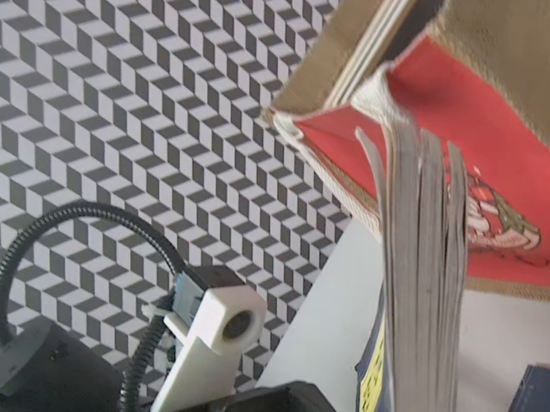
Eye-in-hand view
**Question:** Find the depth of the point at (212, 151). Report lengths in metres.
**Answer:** The camera is 0.785 metres from the point at (212, 151).

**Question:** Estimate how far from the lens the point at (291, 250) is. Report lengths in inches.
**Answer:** I'd estimate 32.5 inches.

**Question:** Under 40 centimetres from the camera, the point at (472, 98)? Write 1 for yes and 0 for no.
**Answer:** 1

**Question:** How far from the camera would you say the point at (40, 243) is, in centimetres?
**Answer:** About 73.3 centimetres.

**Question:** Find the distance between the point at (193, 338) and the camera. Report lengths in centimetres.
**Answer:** 31.7 centimetres or so.

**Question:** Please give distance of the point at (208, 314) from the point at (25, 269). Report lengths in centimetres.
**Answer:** About 49.7 centimetres apart.

